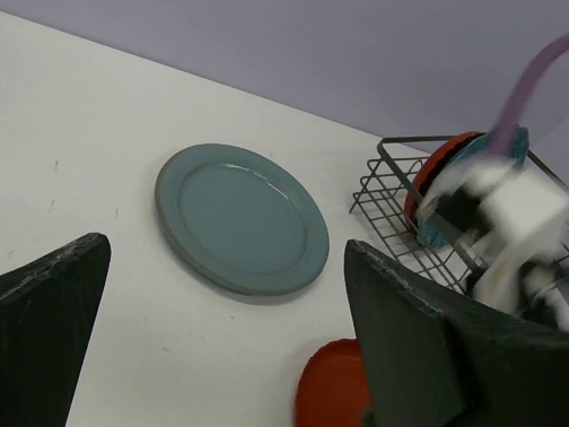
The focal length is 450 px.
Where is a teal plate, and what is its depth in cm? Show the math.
Location: (239, 219)
Edge pixels: (162, 168), (319, 273)
Size in the image = √((319 - 162)² + (273 - 168)²) = 189 px
True size ≈ 21.4 cm
Distance from the camera = focal length × true size / size in the image = 450 × 21.4 / 189 = 51.0 cm
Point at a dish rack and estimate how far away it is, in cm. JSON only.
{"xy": [413, 253], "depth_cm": 62.8}
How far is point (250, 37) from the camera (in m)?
0.672
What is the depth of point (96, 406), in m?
0.337
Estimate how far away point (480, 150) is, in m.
0.542
